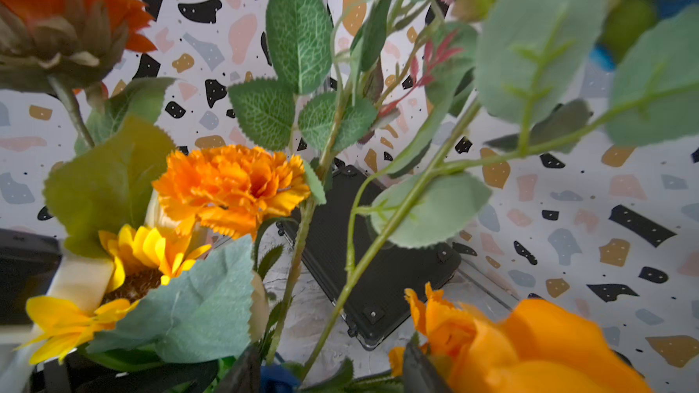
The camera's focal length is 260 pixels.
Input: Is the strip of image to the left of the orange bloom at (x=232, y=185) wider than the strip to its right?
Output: no
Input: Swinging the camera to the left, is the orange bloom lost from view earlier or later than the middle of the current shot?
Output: later
